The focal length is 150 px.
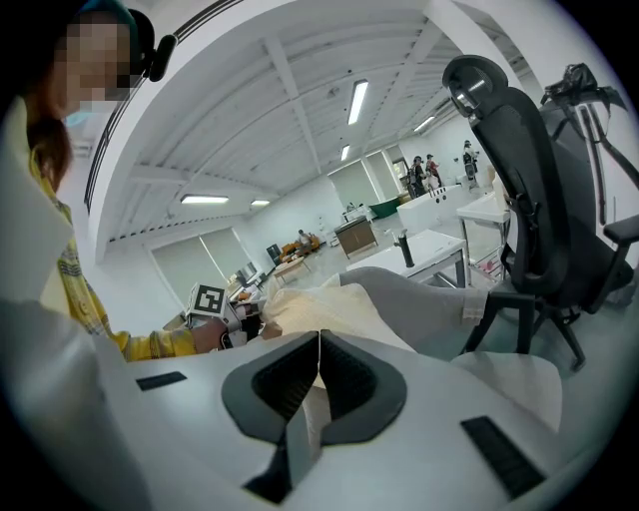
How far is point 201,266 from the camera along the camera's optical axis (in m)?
3.511

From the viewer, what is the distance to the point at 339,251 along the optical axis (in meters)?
4.256

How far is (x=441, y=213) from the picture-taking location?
102.78 inches

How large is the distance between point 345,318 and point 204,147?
2642 millimetres

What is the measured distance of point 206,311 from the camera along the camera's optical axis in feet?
0.764

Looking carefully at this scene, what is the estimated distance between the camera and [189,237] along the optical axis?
323.5 centimetres

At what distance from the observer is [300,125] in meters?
2.181

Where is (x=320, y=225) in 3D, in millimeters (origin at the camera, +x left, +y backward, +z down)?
(9, -4908, -1069)

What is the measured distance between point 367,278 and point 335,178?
5.203m

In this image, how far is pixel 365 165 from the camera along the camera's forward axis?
4.534m

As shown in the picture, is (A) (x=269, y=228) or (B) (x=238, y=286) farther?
(A) (x=269, y=228)

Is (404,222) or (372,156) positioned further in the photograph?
(372,156)

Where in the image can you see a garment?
(312, 414)

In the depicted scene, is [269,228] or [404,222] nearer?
[404,222]

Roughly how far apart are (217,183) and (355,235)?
10.149 ft

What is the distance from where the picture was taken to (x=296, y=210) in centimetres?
479.2

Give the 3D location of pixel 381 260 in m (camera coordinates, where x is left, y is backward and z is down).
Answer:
(-0.403, -0.963, 0.024)

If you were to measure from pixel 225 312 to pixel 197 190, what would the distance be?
308.5 centimetres

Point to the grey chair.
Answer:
(429,300)
